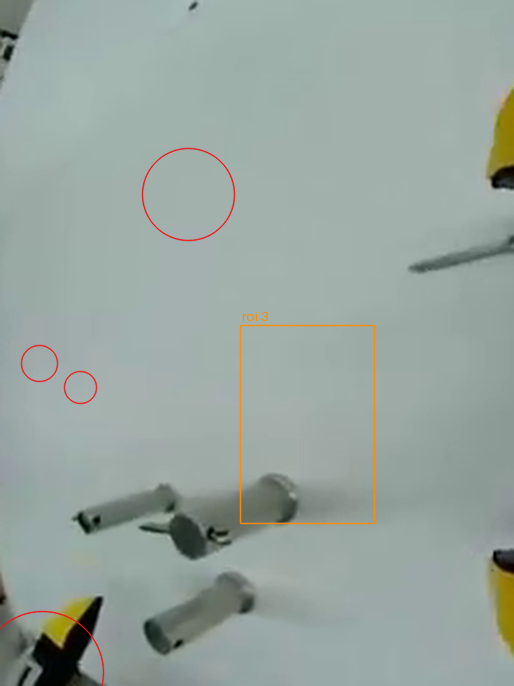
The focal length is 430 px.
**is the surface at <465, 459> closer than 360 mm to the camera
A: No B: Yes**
B

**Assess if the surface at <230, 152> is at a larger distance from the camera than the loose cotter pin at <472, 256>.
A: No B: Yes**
B

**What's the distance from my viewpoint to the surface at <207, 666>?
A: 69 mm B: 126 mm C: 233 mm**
C

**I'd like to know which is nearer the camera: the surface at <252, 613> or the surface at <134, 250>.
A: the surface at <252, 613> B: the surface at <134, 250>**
A

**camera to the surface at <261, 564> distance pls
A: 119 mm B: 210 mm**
B

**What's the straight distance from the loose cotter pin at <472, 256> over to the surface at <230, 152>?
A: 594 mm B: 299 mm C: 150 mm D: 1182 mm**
C

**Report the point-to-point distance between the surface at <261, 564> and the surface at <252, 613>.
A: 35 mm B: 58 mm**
A

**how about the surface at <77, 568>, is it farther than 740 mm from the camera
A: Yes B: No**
B

